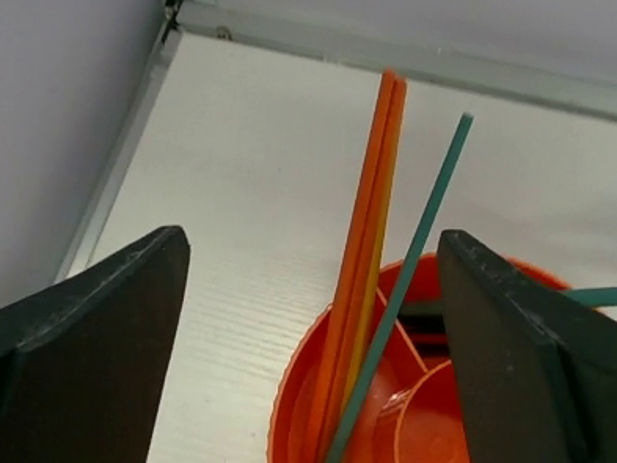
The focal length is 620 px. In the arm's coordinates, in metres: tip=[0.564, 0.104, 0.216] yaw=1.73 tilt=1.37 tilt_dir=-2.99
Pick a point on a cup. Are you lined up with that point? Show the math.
Cup: pixel (286, 429)
Spot straight below the gripper: (312, 334)
Error right in the image ≈ -0.009 m
Error up in the image ≈ -0.034 m
Image right, in the arm's axes = (cos(yaw), sin(yaw)) = (cos(1.73), sin(1.73)) = (-0.159, 0.987)
Image up, in the arm's axes = (-sin(yaw), cos(yaw)) = (-0.987, -0.159)
Move = error right · image right + error up · image up = -0.009 · (-0.159, 0.987) + (-0.034) · (-0.987, -0.159) = (0.035, -0.003) m
Target = tip + move = (0.564, 0.104) + (0.035, -0.003) = (0.599, 0.101) m
Length of the move = √(0.035² + (-0.003)²) = 0.035 m
Lined up (within 0.02 m)? 0.035 ≥ 0.02, so no
